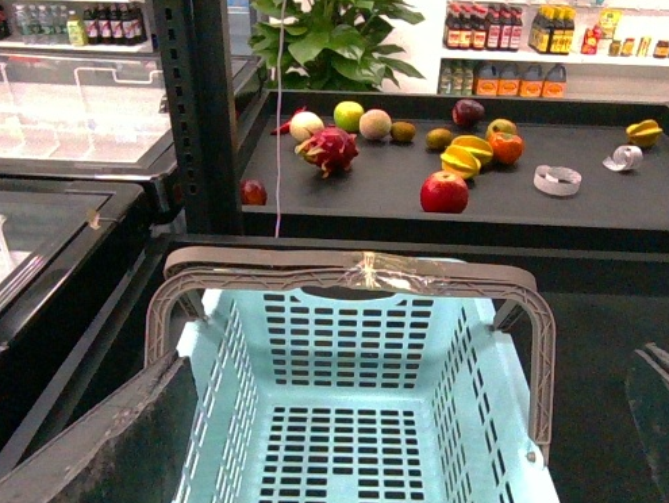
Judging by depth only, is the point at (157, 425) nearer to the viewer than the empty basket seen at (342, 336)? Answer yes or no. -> Yes.
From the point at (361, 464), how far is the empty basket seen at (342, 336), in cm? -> ~14.6 cm.
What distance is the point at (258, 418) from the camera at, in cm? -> ~63.0 cm.
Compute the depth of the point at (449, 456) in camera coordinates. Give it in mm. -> ~561 mm.
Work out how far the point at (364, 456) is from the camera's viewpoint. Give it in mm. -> ~606 mm.
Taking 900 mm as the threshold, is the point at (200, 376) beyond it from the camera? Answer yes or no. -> No.
